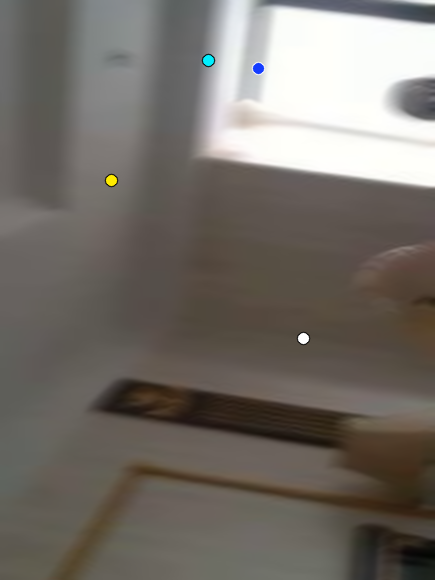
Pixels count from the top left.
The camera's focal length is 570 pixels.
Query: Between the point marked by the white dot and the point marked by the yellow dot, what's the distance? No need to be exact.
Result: distance from the point marked by the white dot to the point marked by the yellow dot is roughly 152 cm
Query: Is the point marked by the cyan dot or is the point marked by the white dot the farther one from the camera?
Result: In this photo, of the point marked by the cyan dot and the point marked by the white dot, the more distant one is the point marked by the white dot.
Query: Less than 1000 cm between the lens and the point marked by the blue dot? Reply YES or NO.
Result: YES
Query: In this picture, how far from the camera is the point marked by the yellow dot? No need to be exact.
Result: Along the camera's viewing axis, the point marked by the yellow dot is 322 cm out.
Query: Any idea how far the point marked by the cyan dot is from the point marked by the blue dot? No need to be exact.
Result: The point marked by the blue dot lies at a distance from the point marked by the cyan dot of about 135 cm.
